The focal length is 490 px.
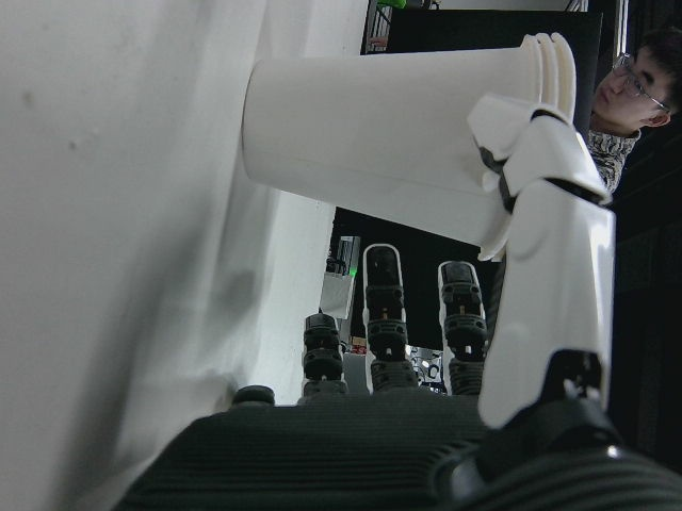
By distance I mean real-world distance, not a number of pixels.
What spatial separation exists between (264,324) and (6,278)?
0.20m

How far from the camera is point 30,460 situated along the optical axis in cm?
9.5

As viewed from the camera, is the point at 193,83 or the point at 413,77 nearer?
the point at 193,83

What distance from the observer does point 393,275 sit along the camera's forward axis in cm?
19.8

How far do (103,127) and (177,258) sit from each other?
55 millimetres

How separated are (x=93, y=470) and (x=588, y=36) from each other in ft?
2.72

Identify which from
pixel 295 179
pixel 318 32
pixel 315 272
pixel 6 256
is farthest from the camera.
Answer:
pixel 315 272

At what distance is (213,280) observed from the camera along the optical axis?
0.18m

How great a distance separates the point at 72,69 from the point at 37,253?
3.5 cm

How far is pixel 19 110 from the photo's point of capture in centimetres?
8.0

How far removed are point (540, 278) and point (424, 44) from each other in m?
0.77

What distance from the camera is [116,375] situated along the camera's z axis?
124 mm

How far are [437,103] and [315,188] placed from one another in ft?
0.19

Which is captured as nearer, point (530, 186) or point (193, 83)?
point (530, 186)

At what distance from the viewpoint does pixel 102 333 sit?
0.12 metres

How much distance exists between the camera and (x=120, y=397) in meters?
0.13

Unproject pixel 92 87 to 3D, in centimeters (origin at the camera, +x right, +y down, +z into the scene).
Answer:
(-5.0, -3.4, 9.8)

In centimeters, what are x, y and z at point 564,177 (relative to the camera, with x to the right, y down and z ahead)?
(4.0, -1.5, 9.0)

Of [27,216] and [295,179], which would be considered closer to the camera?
[27,216]

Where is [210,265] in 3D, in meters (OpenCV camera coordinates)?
(-0.048, 0.002, 0.180)

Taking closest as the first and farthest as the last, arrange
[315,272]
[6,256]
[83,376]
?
[6,256] < [83,376] < [315,272]

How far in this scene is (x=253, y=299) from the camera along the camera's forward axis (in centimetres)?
25.0

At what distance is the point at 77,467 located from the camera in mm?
112
